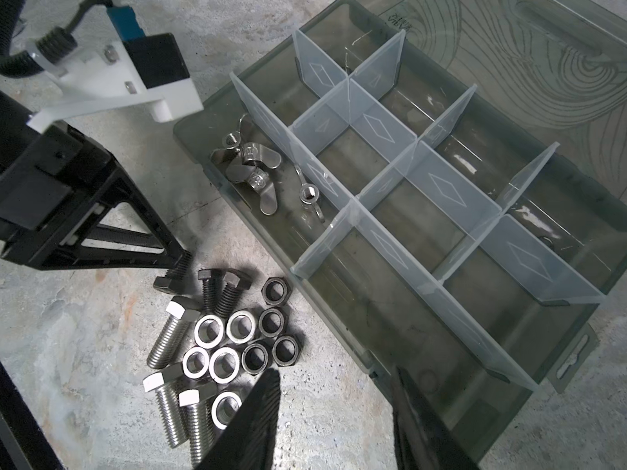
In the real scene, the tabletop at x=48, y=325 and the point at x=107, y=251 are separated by 12.7 cm, point to point.
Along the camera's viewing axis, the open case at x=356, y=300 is 21.3 cm out.
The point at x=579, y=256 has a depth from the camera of 19.7 cm.
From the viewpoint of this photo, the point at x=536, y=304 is 19.4 cm away.
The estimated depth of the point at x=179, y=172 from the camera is 26.9 cm.
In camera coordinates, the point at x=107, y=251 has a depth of 18.2 cm.
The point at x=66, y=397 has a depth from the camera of 22.6 cm.
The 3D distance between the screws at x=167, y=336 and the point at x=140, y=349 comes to 3.8 cm.
